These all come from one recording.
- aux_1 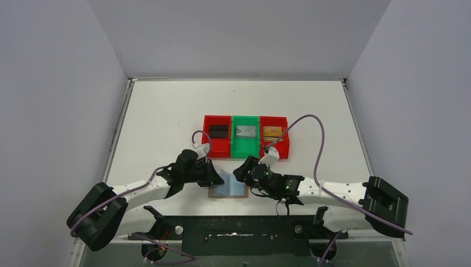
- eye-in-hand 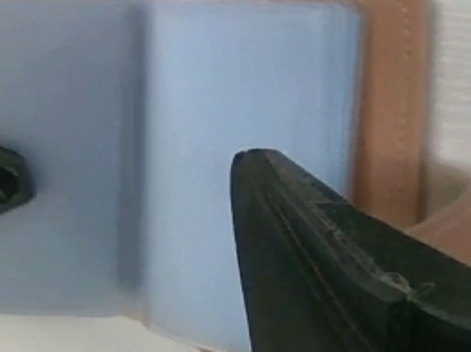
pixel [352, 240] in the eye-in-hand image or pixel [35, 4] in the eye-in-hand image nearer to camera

pixel [352, 240] in the eye-in-hand image

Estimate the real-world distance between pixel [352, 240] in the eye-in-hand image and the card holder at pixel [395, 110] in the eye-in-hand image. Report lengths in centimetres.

10.1

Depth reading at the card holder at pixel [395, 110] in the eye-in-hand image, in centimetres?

19.5

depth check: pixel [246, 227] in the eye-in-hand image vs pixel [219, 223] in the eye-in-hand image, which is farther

pixel [219, 223] in the eye-in-hand image

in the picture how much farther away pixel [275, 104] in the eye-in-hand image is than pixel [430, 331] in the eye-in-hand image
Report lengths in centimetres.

13.6

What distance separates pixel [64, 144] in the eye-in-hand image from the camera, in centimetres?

21.9

